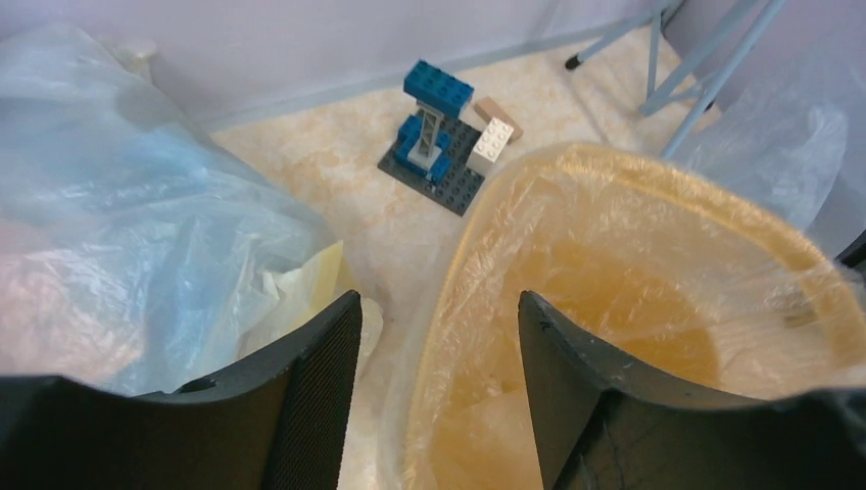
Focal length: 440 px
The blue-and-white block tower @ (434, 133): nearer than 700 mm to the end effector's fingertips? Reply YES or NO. YES
